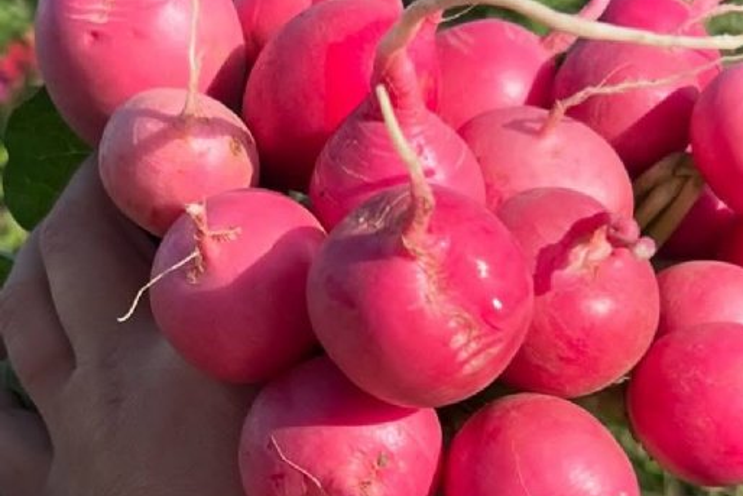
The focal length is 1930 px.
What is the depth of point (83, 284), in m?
0.41
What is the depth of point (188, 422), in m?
0.38
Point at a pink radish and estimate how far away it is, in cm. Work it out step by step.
Position in the image: (421, 292)
Edges: (380, 90), (444, 402)
Span in the image = sqrt((444 - 380)**2 + (402 - 90)**2) = 318 px
Actual span ~ 5.6 cm
Distance from the camera = focal length * actual span / span in the image = 1930 * 5.6 / 318 = 34.0 cm
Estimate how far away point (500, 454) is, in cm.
35.3
